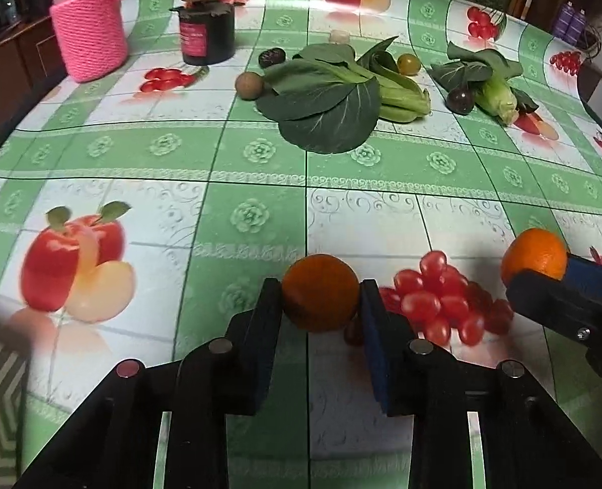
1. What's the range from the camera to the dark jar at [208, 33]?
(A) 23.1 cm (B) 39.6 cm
(A) 23.1 cm
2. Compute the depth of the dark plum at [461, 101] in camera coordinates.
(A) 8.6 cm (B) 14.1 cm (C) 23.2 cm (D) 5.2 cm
(C) 23.2 cm
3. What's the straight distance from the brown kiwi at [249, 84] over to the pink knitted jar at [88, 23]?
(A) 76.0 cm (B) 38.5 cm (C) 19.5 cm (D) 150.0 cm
(C) 19.5 cm
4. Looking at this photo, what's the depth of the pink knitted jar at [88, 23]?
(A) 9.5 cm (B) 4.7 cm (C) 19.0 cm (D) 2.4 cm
(C) 19.0 cm
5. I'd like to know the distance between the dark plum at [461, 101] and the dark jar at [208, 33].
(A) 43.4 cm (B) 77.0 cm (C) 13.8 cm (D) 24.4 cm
(D) 24.4 cm
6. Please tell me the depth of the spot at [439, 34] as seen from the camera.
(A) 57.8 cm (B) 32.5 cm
(B) 32.5 cm
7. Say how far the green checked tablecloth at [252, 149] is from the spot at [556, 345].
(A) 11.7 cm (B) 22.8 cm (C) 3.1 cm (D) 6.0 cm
(B) 22.8 cm
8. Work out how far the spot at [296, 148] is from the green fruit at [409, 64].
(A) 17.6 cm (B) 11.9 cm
(A) 17.6 cm
